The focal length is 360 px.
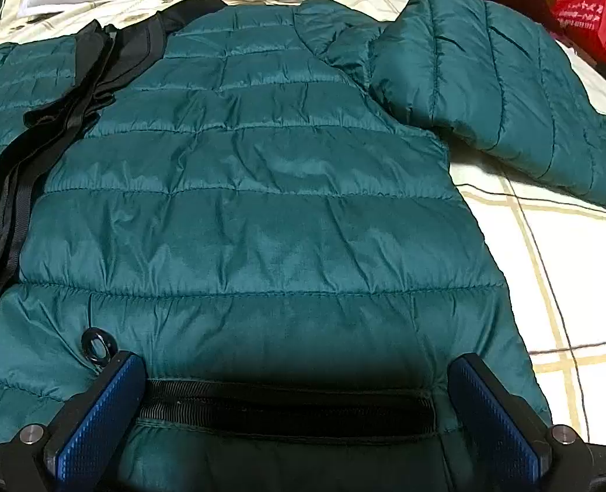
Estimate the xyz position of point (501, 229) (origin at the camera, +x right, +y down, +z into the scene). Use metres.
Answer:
(0.106, -0.009, 0.172)

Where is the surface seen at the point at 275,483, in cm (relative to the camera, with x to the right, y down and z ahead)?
(-0.7, 6.3, 8.1)

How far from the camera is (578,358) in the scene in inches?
4.96

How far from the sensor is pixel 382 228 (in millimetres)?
137

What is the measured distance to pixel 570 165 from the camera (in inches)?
7.19

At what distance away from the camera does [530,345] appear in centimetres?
13.1

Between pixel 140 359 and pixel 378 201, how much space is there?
4.26 inches

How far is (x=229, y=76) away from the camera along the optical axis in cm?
21.9

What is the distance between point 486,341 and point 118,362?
118 millimetres

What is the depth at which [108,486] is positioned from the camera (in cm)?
7.4

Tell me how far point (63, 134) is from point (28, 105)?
9.3 cm

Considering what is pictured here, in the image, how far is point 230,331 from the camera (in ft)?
0.354

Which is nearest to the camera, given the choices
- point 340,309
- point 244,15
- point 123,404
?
point 123,404

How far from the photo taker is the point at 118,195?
5.53 inches

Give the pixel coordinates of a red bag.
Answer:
[605,16]

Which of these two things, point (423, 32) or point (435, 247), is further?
point (423, 32)

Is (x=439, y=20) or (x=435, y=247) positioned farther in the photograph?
(x=439, y=20)

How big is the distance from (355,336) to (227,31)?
276 millimetres
